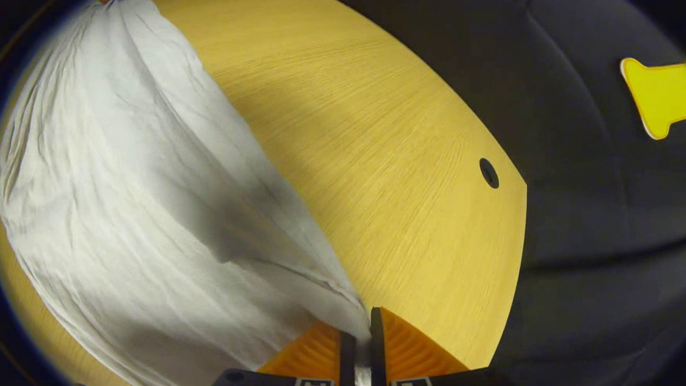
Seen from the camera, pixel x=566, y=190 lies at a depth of thirty-seven centimetres.
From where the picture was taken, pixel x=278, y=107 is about twenty-one centimetres away.
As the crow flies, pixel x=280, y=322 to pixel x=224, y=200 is nine centimetres.
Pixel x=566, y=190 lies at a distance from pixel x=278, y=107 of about fifty-six centimetres.
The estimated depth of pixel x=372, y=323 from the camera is eleven centimetres.
